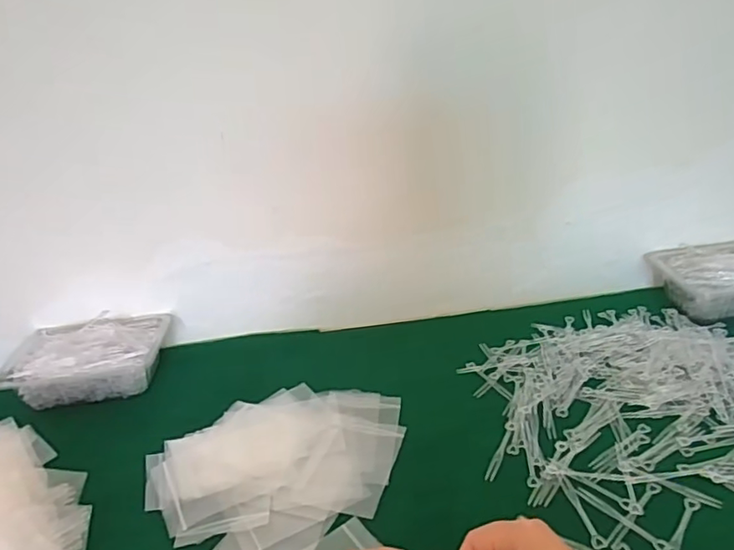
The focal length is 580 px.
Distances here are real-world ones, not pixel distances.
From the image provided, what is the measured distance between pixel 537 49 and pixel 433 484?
1.702ft

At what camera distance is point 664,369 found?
62.9 cm

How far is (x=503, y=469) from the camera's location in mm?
542

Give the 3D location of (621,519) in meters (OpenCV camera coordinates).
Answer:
(0.214, 0.206, 0.477)

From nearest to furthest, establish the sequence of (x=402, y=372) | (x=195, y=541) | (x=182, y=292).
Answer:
(x=195, y=541) < (x=402, y=372) < (x=182, y=292)

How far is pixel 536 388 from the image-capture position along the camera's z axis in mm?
635

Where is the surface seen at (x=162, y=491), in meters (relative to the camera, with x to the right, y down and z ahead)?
(-0.187, 0.199, 0.547)

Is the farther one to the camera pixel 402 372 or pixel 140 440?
pixel 402 372

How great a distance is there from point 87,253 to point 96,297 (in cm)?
5.9

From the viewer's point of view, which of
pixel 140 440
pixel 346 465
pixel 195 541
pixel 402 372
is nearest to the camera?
pixel 195 541

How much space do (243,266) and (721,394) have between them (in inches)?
23.28

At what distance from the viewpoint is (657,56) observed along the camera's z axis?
2.354 feet

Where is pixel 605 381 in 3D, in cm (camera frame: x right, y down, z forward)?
(26.6, 11.9, 63.5)

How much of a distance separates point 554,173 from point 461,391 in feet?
1.046

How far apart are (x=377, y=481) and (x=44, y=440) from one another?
0.371 metres

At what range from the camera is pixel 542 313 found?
2.581 feet

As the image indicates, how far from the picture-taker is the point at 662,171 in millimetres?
772

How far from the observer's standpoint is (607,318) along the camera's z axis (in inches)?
29.57

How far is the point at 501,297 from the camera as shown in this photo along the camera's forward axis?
80.8cm

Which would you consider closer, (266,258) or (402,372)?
(402,372)

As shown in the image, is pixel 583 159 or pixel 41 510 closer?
pixel 41 510

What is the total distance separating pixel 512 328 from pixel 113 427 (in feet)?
1.611

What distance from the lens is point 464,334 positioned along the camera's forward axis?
75.9 cm
